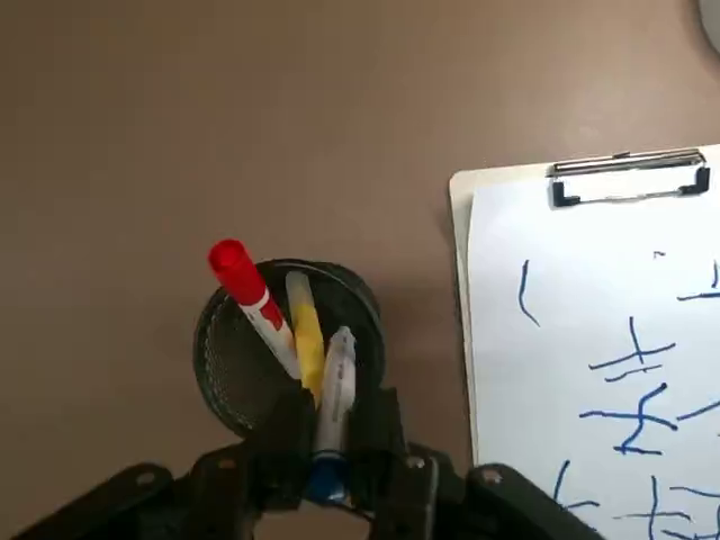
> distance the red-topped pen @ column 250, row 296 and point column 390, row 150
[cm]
15.7 centimeters
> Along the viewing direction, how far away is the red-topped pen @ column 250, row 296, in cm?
17.8 centimeters
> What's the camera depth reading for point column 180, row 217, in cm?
29.7 centimeters
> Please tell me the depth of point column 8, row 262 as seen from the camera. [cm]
30.5 centimeters
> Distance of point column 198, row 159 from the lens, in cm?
29.5 centimeters
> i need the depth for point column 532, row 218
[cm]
28.0 centimeters
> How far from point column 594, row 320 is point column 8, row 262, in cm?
40.5 centimeters
